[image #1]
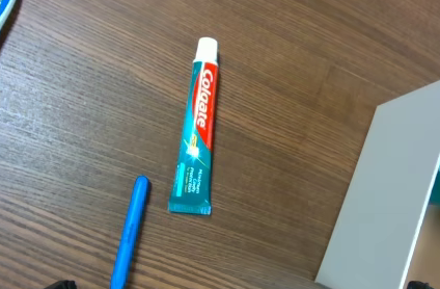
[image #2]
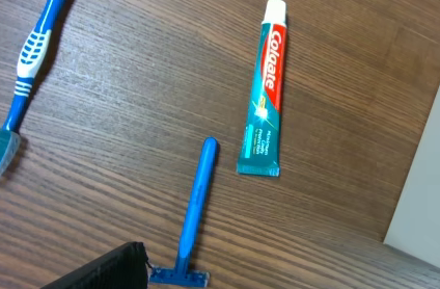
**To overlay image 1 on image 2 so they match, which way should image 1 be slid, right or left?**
right

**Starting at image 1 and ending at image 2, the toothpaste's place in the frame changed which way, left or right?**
right

